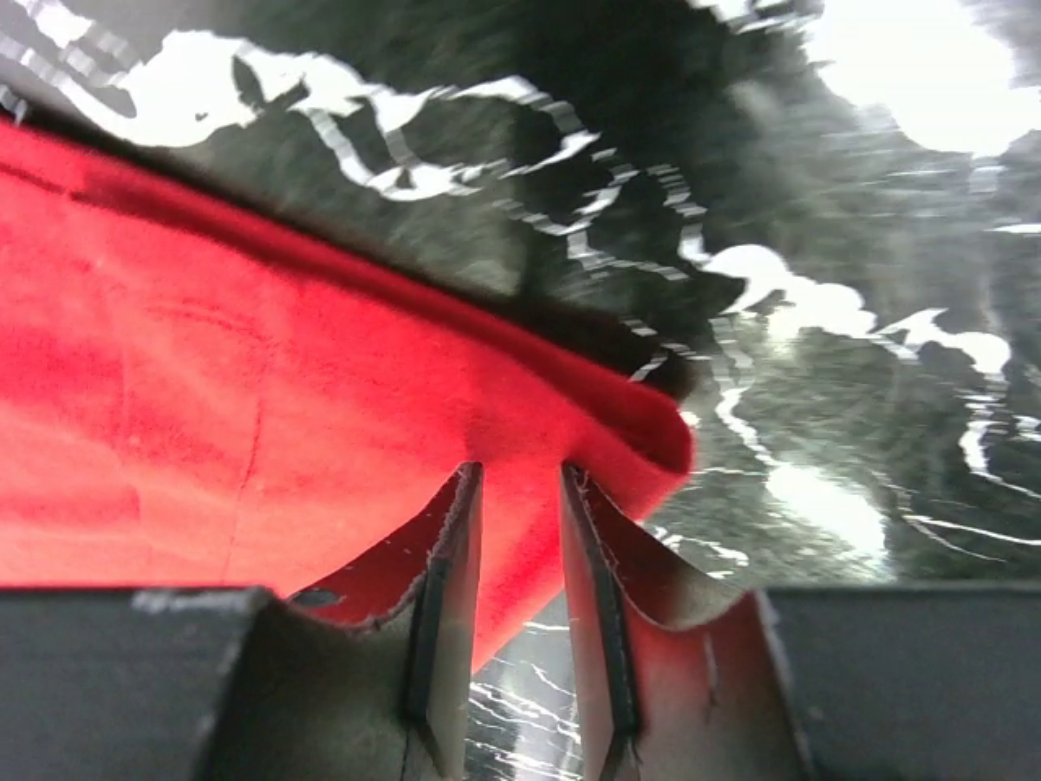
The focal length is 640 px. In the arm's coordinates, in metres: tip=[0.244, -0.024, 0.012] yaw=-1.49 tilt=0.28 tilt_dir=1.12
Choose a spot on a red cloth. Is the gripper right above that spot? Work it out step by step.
Red cloth: at (236, 399)
Spot straight below the gripper: (522, 470)
Error right in the picture ≈ -0.071 m
Error up in the picture ≈ 0.010 m
Picture right, in the arm's axes = (cos(yaw), sin(yaw)) = (cos(-1.49), sin(-1.49)) = (0.081, -0.997)
Picture up, in the arm's axes = (-sin(yaw), cos(yaw)) = (0.997, 0.081)
Move = error right × picture right + error up × picture up = -0.071 × (0.081, -0.997) + 0.010 × (0.997, 0.081) = (0.004, 0.072) m
Goal = tip + move = (0.244, -0.024) + (0.004, 0.072) = (0.248, 0.048) m
Length of the move = √(0.004² + 0.072²) = 0.072 m
Lined up (within 0.02 m)? 0.072 ≥ 0.02, so no
